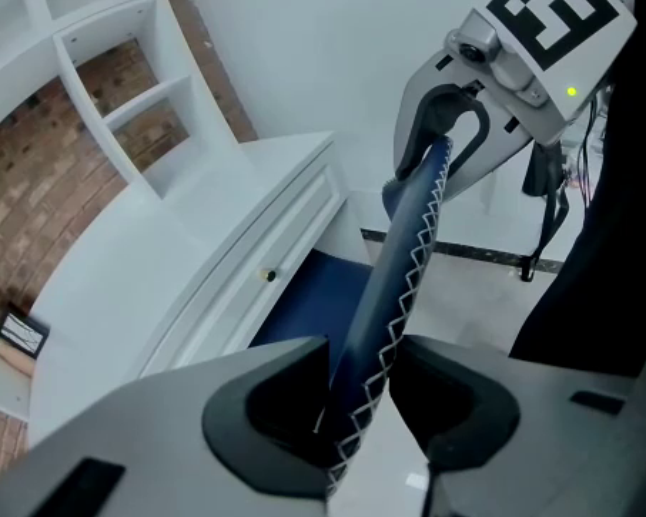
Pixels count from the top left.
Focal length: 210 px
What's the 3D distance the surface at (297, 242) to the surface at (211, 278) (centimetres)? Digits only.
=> 18.1
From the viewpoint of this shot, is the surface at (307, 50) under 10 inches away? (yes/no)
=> no
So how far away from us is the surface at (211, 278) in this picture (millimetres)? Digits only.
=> 293
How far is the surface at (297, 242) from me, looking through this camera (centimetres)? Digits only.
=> 42.7
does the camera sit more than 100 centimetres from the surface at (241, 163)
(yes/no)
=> no
